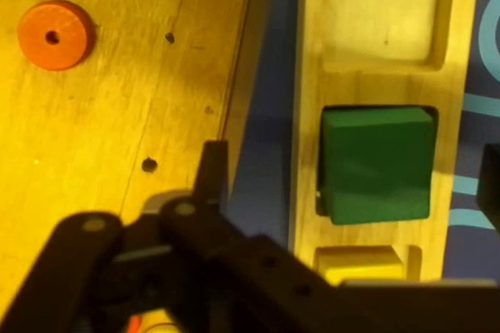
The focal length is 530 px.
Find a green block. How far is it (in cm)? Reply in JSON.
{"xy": [376, 139], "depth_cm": 16.4}
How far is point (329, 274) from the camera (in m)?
0.177
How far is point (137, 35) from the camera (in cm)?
29.2
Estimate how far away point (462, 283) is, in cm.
9.7
